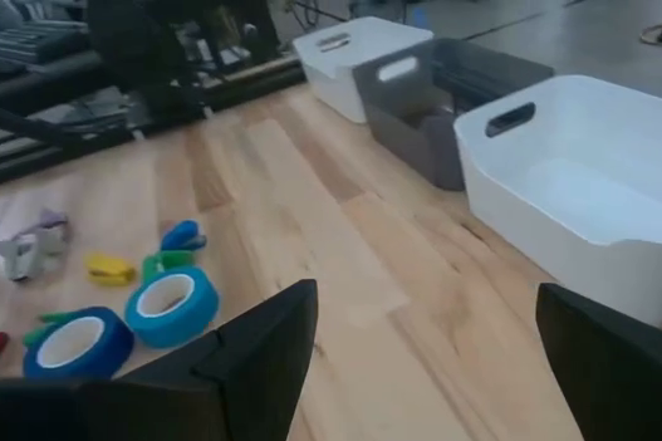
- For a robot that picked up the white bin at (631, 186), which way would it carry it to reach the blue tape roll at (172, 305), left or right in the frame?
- Left.
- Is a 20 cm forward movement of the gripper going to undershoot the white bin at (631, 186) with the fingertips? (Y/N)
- Y.
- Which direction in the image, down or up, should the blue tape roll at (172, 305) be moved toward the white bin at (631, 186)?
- Up.
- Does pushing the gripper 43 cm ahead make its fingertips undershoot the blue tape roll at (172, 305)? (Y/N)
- N.
